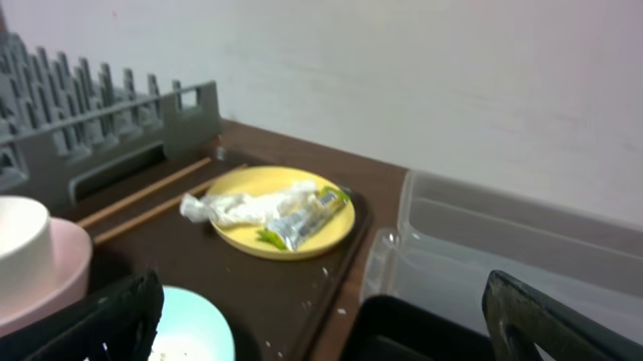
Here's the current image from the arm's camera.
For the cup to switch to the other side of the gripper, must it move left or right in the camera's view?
Right.
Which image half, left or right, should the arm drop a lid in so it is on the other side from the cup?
Right.
